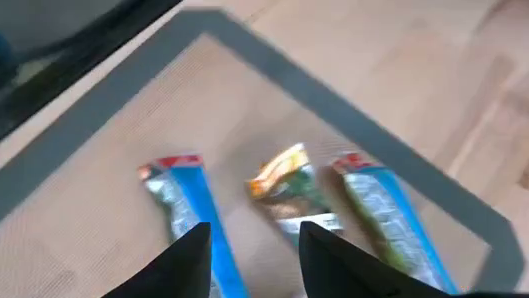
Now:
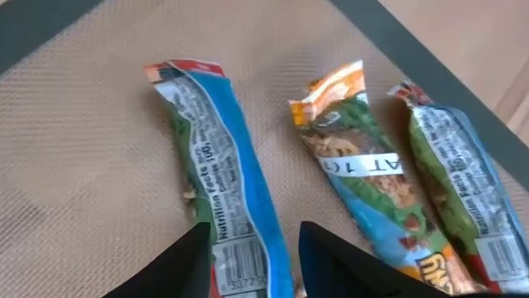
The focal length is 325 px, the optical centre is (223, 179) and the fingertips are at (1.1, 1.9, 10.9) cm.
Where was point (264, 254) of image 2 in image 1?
out of view
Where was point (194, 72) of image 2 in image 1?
[174, 167]
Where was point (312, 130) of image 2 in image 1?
[266, 199]
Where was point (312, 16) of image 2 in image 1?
[270, 105]
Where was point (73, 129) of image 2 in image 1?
[90, 218]
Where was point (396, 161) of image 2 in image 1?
[333, 219]
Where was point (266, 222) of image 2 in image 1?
[224, 276]
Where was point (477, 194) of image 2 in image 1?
[404, 239]
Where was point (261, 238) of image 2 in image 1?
[220, 288]
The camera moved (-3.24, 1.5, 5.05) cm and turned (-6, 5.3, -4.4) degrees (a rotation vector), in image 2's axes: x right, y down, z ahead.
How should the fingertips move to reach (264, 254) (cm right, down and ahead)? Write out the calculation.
Same point in image 1: out of view, so can't triangulate
Depth by eye ≈ 11.1 cm
Right of the camera = (x − centre x) × depth / focal length = (264 − 223) × 11.1 / 325 = 1.4 cm
Down from the camera = (y − centre y) × depth / focal length = (254 − 179) × 11.1 / 325 = 2.6 cm
Offset = (right, down, depth) − fingertips = (1.4, 2.6, 11.1) − (1.1, 1.9, 10.9) = (0.3, 0.7, 0.2) cm
Between the fingers? yes
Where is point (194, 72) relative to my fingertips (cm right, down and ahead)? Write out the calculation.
Same point in image 1: (174, 167)
Lens distortion: small
Without the rotation = (174, 167) rotated by (6, -5.3, 4.4) degrees = (145, 127)
Shift in y = 127 − 72 = 55 px
Pixels from centre = 127 − 179 = -52 px
Depth = (focal length × move down − pixels from centre × move ahead) / shift = (325 × 1.5 − (-52) × 5.05) / 55 = (487.5 − (-262.6)) / 55 = 750.1 / 55 = 13.6 cm
Right of the camera = (x − centre x) × depth / focal length = (194 − 223) × 13.6 / 325 = -1.2 cm
Down from the camera = (y − centre y) × depth / focal length = (72 − 179) × 13.6 / 325 = -4.5 cm
Offset = (right, down, depth) − fingertips = (-1.2, -4.5, 13.6) − (1.1, 1.9, 10.9) = (-2.3, -6.4, 2.7) cm
Between the fingers? no
